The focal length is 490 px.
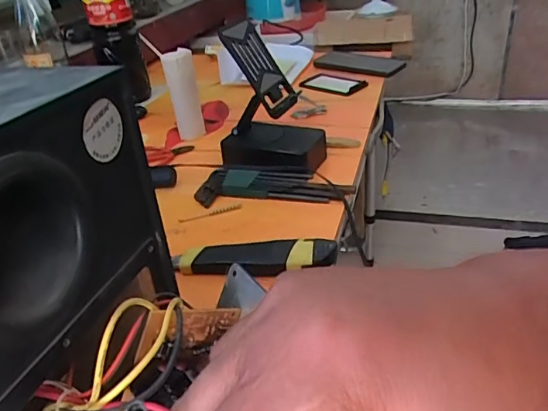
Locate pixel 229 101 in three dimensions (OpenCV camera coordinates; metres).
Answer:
(-0.078, -0.181, 0.858)

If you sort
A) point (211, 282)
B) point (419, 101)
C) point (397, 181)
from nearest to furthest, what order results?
point (211, 282), point (397, 181), point (419, 101)

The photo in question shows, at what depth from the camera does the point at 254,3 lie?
145.4 centimetres

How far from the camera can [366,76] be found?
0.88 metres

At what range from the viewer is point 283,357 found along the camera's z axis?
0.12 metres

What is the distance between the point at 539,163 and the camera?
58.66 inches

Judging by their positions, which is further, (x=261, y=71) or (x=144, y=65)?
(x=144, y=65)

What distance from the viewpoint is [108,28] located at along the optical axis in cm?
82.2

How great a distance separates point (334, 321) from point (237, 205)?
1.437 ft

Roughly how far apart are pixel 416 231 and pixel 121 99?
1.27 metres

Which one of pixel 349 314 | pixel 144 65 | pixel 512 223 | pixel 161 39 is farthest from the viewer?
pixel 512 223

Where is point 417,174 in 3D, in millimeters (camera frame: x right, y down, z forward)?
(452, -97, 1541)

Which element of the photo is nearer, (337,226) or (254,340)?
(254,340)

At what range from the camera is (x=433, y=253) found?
1.32 m

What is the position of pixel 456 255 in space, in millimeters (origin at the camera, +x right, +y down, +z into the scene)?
(488, 133, 1308)

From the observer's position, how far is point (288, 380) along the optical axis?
4.73 inches

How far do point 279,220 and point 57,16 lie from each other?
0.74m

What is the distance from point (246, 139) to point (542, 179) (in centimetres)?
118.3

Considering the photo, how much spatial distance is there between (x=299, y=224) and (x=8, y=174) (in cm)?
38.3

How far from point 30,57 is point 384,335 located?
73.1 cm

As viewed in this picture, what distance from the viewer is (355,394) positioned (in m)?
0.12

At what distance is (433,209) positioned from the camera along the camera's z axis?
1471 mm

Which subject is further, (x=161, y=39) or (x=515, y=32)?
(x=515, y=32)
